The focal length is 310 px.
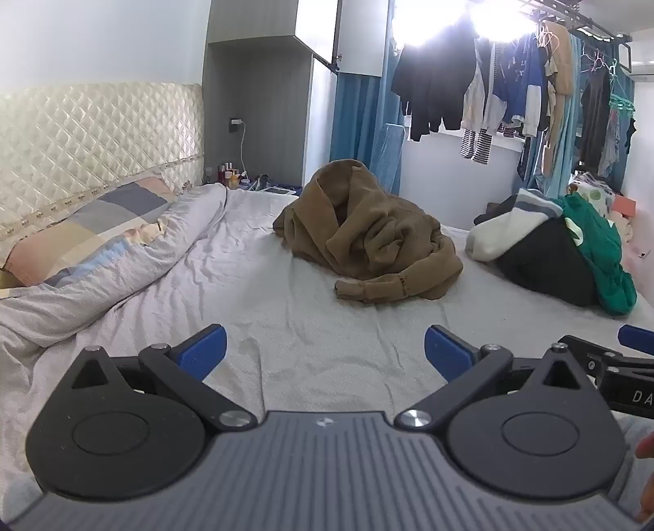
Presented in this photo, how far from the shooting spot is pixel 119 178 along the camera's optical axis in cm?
87.9

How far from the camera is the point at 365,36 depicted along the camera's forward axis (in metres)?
1.92

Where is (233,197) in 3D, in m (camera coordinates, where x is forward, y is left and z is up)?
(1.117, 0.366, 0.239)

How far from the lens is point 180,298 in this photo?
0.58m

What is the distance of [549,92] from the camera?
3.853ft

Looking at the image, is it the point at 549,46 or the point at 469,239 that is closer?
the point at 469,239

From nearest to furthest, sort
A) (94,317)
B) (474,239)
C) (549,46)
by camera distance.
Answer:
(94,317) < (474,239) < (549,46)

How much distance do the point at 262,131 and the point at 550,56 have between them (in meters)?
1.82

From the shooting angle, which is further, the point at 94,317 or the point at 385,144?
the point at 385,144

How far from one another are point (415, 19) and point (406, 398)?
247.5cm

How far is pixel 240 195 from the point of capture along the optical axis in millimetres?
1133

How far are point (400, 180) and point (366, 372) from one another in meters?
2.24

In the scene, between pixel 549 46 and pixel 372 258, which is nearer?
pixel 372 258

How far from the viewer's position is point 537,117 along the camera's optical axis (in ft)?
3.84

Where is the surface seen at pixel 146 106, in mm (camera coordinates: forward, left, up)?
(929, 709, 596)

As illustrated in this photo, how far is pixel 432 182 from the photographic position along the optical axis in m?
2.40

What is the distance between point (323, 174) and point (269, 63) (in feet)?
4.00

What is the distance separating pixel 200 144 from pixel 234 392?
131.2 cm

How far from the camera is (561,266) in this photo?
0.62 m

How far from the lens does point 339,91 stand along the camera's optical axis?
218.5cm

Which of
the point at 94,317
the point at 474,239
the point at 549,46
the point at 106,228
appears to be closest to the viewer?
the point at 94,317

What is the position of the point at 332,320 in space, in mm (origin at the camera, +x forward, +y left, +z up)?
(568, -6, -114)

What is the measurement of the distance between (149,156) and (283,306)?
0.90m
